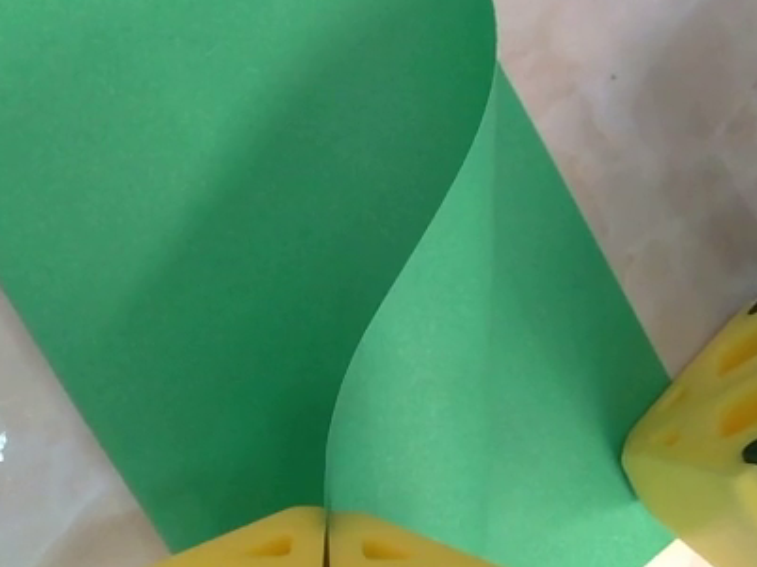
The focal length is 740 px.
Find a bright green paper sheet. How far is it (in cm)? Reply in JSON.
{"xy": [181, 53], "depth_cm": 12.1}
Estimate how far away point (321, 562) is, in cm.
7.6
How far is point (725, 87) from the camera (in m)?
0.150
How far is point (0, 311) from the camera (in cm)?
11.2
